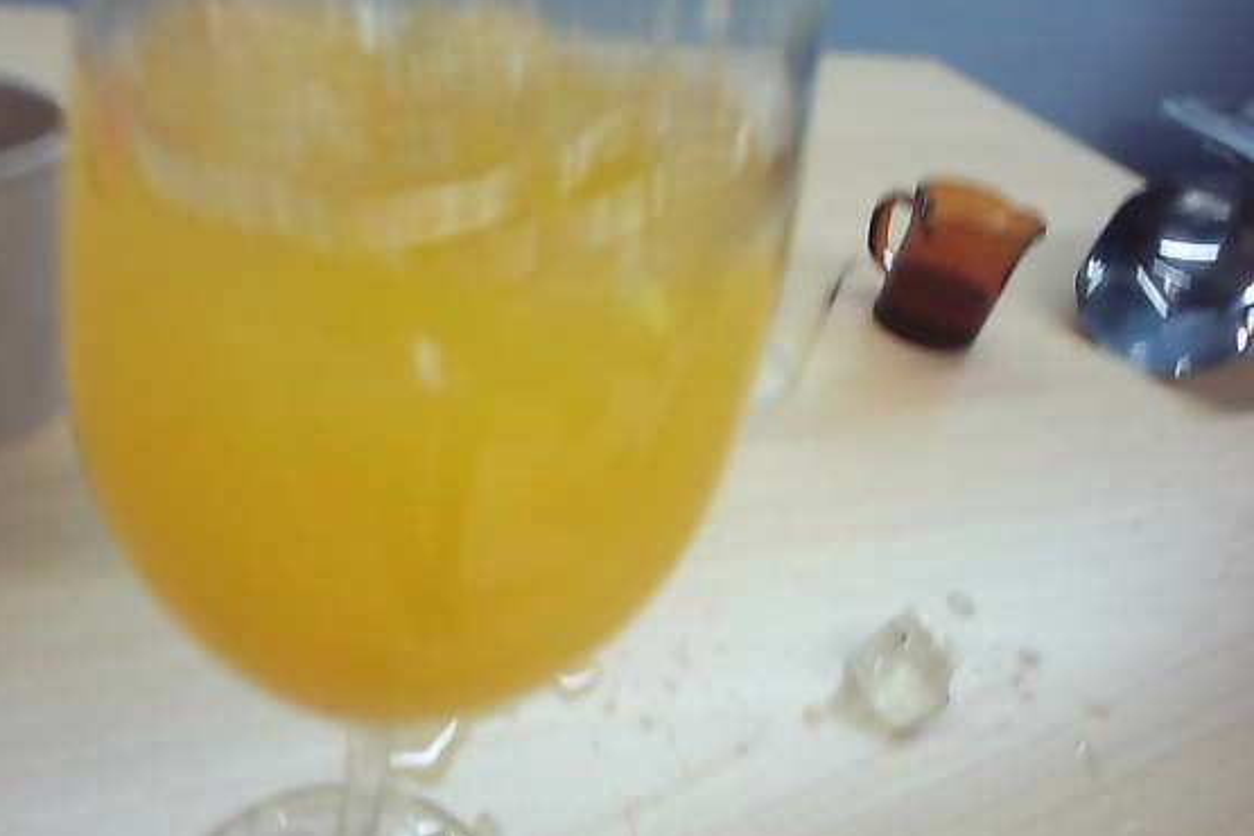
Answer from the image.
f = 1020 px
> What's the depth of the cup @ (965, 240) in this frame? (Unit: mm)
Somewhere near 451 millimeters.
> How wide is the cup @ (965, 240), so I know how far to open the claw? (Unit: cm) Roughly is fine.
Best guess: 7 centimeters.
